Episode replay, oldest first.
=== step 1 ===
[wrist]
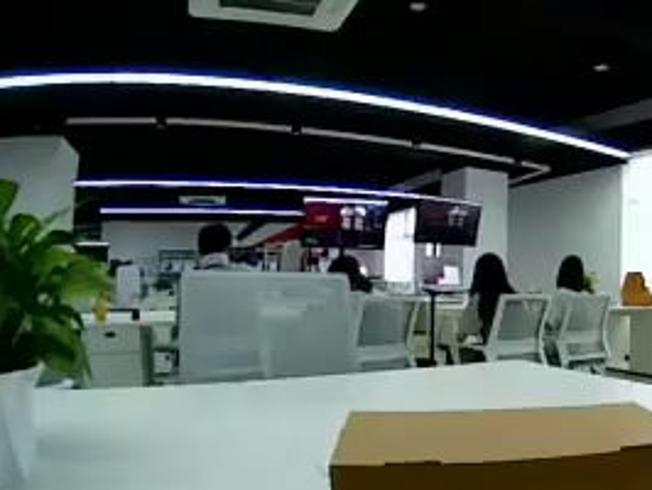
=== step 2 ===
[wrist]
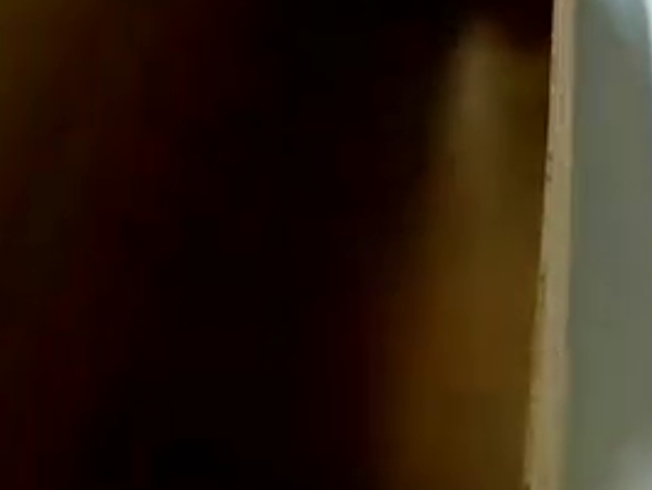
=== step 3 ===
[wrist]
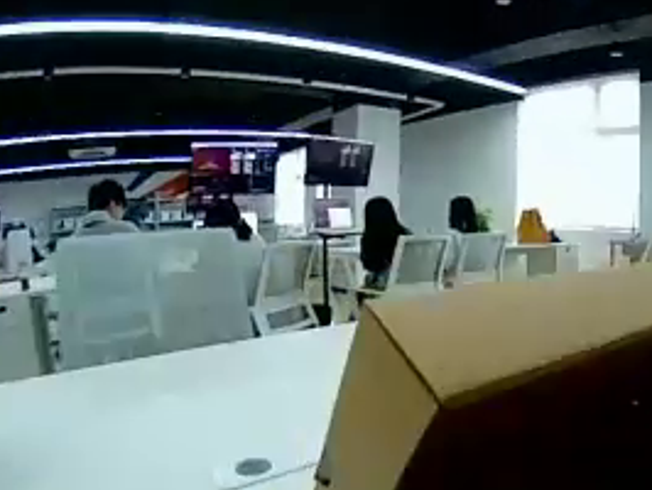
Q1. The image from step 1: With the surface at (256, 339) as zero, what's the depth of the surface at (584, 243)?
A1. About 12.5ft.

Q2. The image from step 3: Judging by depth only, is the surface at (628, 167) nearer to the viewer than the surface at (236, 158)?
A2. no

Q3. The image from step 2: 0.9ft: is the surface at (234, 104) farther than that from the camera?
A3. no

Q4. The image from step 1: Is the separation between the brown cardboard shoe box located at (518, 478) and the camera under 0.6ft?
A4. no

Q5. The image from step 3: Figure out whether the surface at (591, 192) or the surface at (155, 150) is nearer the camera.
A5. It looks like the surface at (591, 192) is nearer.

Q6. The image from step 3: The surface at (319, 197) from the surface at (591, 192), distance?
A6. About 9.6ft apart.

